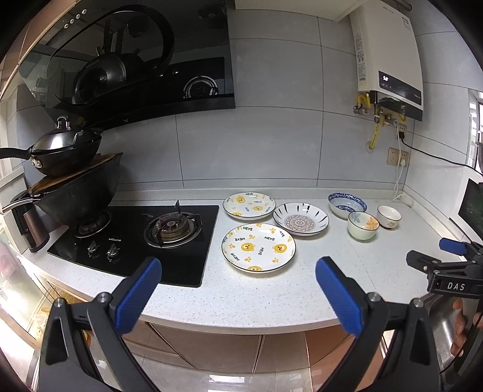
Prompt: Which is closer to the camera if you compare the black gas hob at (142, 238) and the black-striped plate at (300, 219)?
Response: The black gas hob.

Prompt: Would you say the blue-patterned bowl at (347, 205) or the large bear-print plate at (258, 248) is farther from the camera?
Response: The blue-patterned bowl.

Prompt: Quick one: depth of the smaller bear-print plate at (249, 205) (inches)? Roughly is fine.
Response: Around 30 inches.

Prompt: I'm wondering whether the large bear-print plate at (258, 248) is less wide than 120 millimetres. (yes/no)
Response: No.

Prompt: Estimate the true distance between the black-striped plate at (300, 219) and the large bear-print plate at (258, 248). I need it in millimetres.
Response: Around 227 millimetres.

